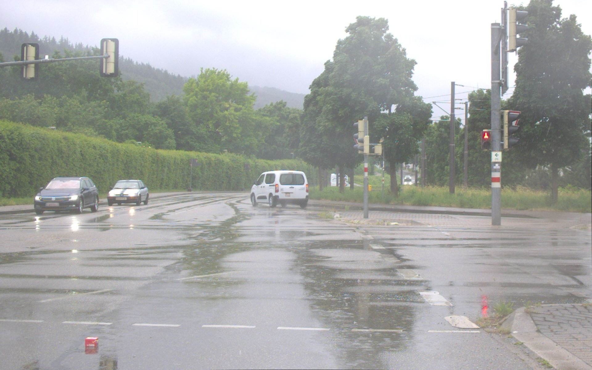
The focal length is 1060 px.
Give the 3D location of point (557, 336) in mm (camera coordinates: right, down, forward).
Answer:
(2397, 1404, 9597)

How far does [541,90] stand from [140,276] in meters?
33.0

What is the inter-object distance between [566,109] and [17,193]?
27.1 metres

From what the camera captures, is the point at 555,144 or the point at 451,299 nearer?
the point at 451,299

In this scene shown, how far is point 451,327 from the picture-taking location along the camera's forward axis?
1039 centimetres

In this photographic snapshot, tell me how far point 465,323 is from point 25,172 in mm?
45879

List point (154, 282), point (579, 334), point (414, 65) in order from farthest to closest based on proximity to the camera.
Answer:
point (414, 65) → point (154, 282) → point (579, 334)

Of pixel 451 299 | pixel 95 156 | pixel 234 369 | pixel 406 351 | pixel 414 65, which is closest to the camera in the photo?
pixel 234 369

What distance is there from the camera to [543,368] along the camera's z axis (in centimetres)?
812

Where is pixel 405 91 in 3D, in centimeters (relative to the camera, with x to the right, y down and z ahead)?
(559, -445, 5286)

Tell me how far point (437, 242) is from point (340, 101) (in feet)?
100

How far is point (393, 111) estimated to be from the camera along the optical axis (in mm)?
52695

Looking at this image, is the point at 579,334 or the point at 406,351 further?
the point at 579,334

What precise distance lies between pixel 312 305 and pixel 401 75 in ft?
136

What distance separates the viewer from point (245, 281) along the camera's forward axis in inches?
564

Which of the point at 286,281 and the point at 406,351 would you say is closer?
the point at 406,351

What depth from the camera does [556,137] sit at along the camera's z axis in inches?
1782

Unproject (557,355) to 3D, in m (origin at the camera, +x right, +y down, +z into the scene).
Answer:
(2.17, 1.42, 8.70)

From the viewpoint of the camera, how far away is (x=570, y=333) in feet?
31.7

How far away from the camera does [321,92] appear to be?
64.3m

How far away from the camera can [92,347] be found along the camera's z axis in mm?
8826

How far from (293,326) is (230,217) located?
995 inches

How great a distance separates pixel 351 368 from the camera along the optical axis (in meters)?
7.99
